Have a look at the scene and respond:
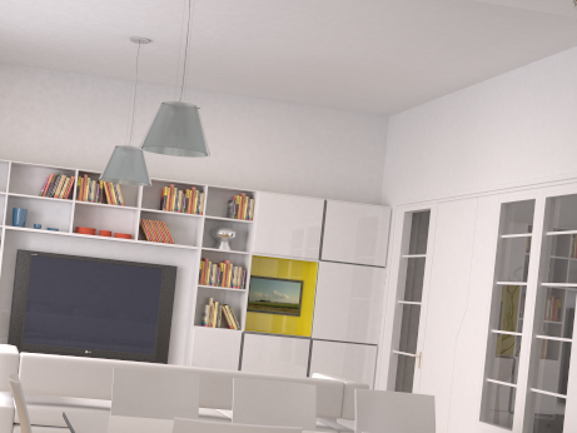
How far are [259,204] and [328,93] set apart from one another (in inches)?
52.5

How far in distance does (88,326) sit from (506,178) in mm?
4496

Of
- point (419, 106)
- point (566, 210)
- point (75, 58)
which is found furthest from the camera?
point (419, 106)

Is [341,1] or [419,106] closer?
[341,1]

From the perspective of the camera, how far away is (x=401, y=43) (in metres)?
8.99

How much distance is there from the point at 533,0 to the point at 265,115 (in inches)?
214

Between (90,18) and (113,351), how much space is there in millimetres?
3760

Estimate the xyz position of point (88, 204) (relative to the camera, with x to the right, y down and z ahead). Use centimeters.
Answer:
(-204, -12, 1121)

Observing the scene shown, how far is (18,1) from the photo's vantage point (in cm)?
872

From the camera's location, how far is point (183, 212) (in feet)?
37.4

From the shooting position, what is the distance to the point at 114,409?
5.76 m

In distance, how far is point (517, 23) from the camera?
8.11 m

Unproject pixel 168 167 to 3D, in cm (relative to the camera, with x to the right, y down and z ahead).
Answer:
(-127, -52, 1172)

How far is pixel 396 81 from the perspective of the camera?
34.5 feet

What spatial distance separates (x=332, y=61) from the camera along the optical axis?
9901 mm

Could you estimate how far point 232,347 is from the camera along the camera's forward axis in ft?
37.5

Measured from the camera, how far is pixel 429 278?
10.7m

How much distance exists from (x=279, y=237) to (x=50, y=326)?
2.54 metres

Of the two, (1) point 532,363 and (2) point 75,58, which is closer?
(1) point 532,363

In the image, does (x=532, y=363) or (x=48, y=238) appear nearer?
(x=532, y=363)

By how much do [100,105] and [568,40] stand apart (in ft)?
16.6

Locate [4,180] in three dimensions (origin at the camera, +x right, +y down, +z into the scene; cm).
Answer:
(-289, -37, 1117)

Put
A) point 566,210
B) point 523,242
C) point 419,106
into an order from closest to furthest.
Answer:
point 566,210 < point 523,242 < point 419,106
